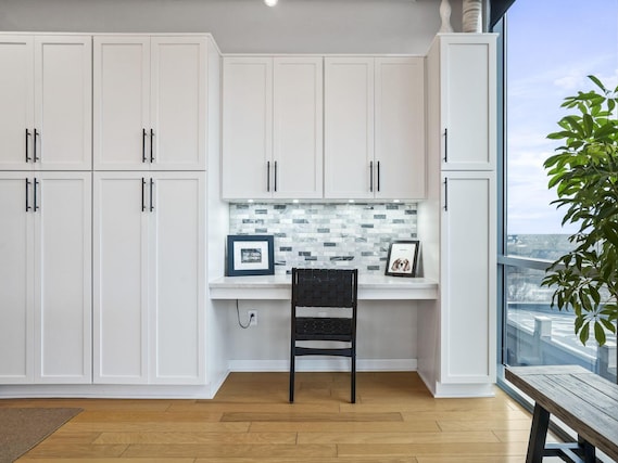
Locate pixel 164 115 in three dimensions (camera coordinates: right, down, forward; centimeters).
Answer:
(-93, -75, 283)

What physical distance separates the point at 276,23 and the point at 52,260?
236cm

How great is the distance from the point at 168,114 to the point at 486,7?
2.44m

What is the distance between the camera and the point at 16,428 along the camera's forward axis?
246 cm

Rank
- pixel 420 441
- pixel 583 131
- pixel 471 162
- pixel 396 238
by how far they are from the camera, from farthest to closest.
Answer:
pixel 396 238 > pixel 471 162 > pixel 420 441 > pixel 583 131

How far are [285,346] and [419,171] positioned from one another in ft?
5.57

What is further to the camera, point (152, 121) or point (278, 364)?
point (278, 364)

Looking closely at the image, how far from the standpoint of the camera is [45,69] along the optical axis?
2.84 metres

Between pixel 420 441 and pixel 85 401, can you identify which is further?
pixel 85 401

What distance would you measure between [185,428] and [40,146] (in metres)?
1.99

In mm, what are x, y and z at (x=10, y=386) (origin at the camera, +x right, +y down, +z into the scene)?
(-1976, 1028, 2922)

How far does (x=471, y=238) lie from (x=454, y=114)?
32.0 inches

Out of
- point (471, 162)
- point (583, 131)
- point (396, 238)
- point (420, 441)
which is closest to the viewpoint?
point (583, 131)

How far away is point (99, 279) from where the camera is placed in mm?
2822

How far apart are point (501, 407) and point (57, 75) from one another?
11.6ft

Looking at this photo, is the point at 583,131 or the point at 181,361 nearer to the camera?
the point at 583,131

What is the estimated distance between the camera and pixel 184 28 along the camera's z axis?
3.42 metres

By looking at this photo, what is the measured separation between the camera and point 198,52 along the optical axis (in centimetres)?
282

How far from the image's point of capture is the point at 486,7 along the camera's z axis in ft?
10.5

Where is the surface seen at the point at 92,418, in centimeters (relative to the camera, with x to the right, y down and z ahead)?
(-128, 111, 260)

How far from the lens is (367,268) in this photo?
3406 millimetres

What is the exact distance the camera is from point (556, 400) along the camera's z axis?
1431 millimetres

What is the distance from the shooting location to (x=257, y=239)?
3.35 metres
